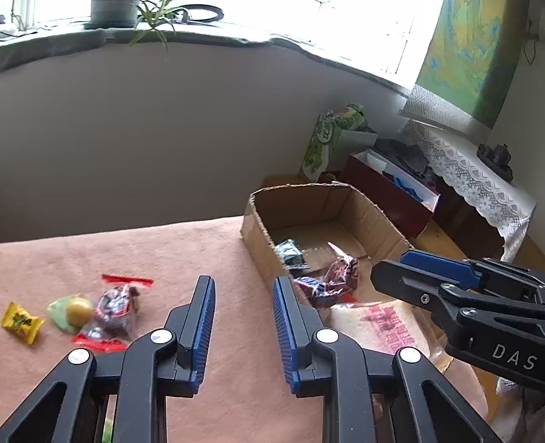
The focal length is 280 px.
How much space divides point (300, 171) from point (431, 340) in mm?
810

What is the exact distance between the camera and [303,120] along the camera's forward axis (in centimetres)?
85.0

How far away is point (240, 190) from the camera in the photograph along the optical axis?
92.4 centimetres

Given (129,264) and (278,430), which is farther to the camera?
(129,264)

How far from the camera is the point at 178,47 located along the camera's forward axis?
51.8 centimetres

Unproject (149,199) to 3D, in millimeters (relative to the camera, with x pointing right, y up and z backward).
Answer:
(-361, 66, -760)

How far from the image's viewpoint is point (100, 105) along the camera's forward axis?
509 millimetres

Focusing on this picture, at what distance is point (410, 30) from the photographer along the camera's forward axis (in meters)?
1.541

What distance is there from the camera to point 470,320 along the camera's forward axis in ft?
0.256

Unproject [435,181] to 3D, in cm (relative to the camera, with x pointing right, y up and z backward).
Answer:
(65.0, 14.9, -95.6)

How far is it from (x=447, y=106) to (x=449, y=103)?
0.071 feet

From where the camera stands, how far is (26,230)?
1.921 ft

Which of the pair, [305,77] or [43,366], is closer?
[43,366]

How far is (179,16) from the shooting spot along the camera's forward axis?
84.3cm

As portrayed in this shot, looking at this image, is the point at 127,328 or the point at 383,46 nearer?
the point at 127,328

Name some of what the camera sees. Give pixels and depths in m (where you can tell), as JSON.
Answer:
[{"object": "green-and-yellow sweet", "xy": [74, 310], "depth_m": 0.186}, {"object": "yellow sweet", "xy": [22, 321], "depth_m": 0.158}, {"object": "clear red-trimmed pack", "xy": [117, 310]}]

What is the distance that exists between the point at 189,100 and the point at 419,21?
199.7 cm

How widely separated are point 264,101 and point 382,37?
62.50 inches
